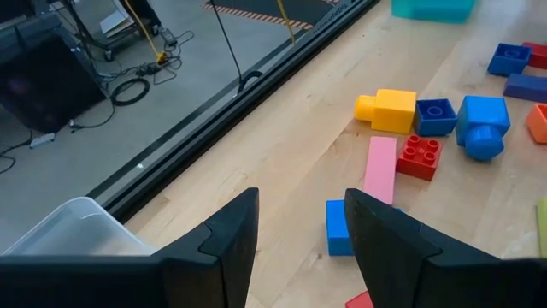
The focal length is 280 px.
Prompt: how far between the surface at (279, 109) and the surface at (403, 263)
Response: 0.288 m.

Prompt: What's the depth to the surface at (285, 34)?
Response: 2.268 m.

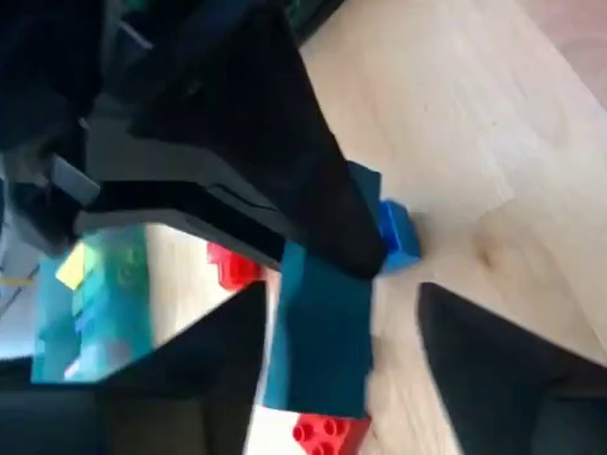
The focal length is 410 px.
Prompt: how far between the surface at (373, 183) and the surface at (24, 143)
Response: 0.096 m.

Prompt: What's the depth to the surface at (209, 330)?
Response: 0.075 m.

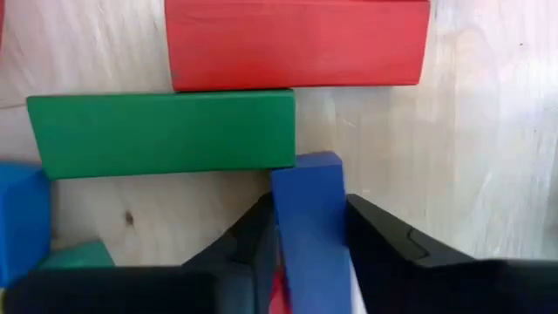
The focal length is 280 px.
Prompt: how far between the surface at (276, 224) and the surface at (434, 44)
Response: 0.079 m.

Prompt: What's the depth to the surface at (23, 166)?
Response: 0.086 m.

